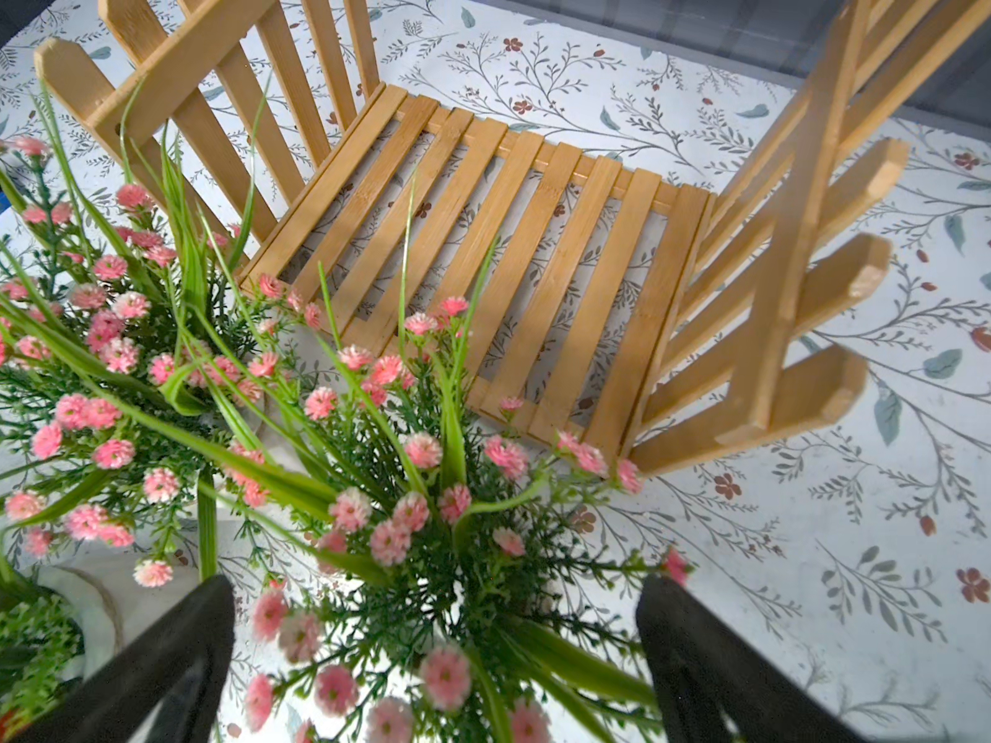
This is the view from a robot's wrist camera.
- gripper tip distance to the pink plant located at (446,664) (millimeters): 11
